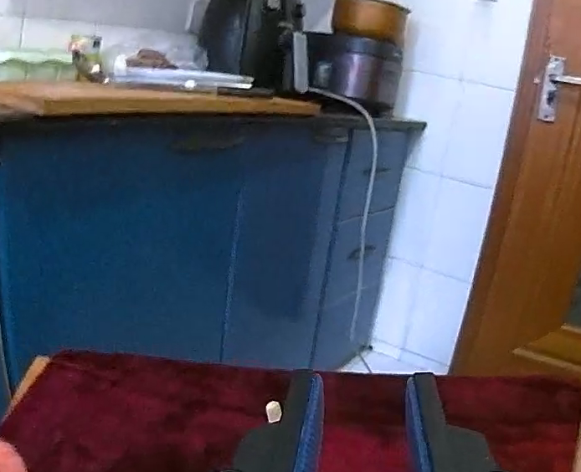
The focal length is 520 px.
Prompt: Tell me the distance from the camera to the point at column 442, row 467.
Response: 8.0 centimetres

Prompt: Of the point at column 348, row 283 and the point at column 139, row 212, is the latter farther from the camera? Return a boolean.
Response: False

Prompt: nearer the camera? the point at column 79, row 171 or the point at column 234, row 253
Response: The point at column 79, row 171

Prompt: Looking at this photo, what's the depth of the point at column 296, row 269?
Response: 117.7 centimetres

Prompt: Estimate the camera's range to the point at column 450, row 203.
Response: 150.1 centimetres

